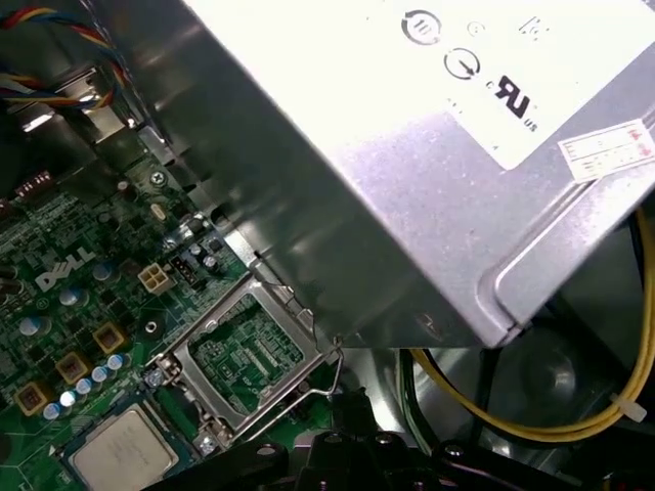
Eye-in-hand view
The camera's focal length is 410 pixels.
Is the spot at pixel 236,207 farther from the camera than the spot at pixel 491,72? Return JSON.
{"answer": true}
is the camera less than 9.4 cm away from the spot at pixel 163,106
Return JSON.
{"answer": false}
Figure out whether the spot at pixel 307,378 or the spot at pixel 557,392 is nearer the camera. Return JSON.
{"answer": "spot at pixel 307,378"}
